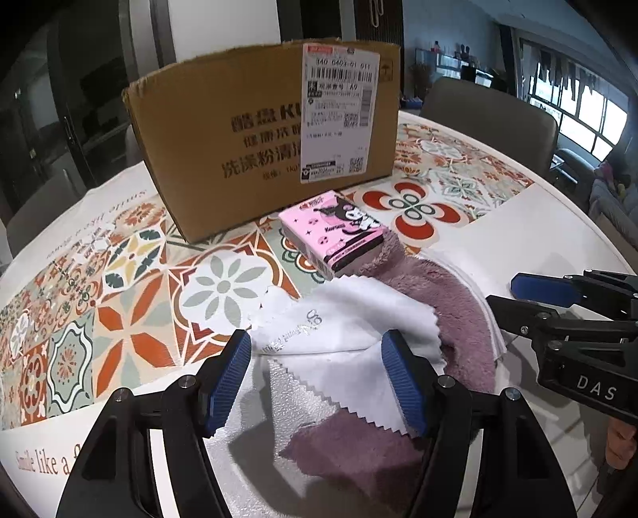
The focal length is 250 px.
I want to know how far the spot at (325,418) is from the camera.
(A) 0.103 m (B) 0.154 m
(A) 0.103 m
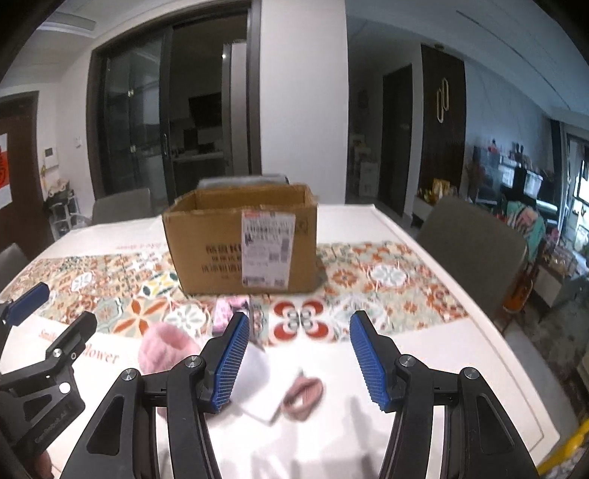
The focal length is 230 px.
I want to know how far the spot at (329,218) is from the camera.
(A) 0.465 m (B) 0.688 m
(B) 0.688 m
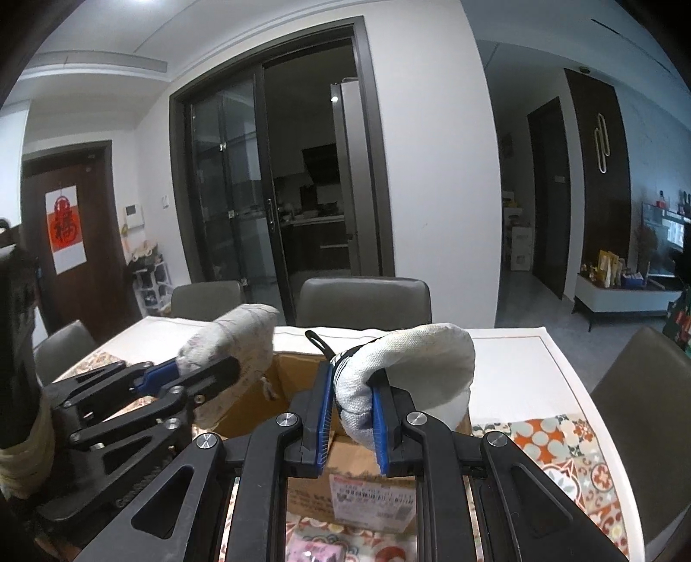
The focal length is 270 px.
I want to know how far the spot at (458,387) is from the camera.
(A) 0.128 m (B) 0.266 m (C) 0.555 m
(A) 0.128 m
